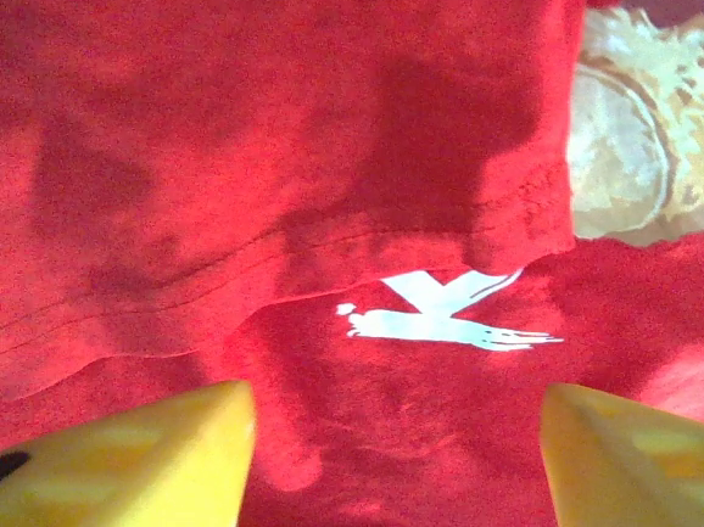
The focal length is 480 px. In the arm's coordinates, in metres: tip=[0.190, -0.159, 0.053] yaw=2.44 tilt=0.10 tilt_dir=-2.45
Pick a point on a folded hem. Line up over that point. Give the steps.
Folded hem: pixel (367, 236)
Going straight down, the gripper lands at: (394, 297)
Offset right in the image ~ -0.008 m
Offset up in the image ~ 0.021 m
Image right, in the arm's axes = (cos(yaw), sin(yaw)) = (cos(2.44), sin(2.44)) = (-0.764, 0.645)
Image up, in the arm's axes = (-sin(yaw), cos(yaw)) = (-0.645, -0.764)
Move = offset right * image right + offset up * image up = -0.008 * (-0.764, 0.645) + 0.021 * (-0.645, -0.764) = (-0.007, -0.021) m
Target = tip + move = (0.190, -0.159) + (-0.007, -0.021) = (0.183, -0.180) m
Length of the move = sqrt((-0.007)**2 + (-0.021)**2) = 0.022 m
Lined up before the move (within 0.02 m)? 0.022 >= 0.02, so no
